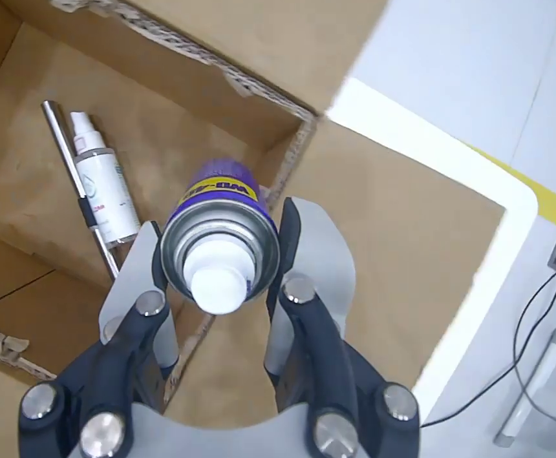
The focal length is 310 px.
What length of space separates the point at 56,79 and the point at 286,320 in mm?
355

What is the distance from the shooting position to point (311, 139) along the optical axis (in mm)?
195

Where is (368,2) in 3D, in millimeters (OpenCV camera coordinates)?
(54, -131, 183)

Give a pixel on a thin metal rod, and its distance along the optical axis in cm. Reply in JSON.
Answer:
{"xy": [63, 146], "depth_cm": 28.6}

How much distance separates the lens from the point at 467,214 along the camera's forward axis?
0.660 ft

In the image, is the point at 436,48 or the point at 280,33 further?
the point at 436,48

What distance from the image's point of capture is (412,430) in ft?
0.223

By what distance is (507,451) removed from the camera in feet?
4.101

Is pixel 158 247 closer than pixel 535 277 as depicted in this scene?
Yes

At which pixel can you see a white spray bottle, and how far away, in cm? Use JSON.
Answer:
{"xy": [104, 192], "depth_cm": 27.9}

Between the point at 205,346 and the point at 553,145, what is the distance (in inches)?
61.38

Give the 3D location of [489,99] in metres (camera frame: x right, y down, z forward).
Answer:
(0.733, -0.442, 1.149)

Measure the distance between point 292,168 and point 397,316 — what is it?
0.354ft

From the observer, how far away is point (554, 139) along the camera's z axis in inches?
49.26

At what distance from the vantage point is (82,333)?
0.245 meters

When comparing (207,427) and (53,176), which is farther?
(53,176)

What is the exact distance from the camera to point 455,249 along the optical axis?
0.201m

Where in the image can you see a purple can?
[218,192]

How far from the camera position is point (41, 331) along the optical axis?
219 mm

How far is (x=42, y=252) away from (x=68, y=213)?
0.051m
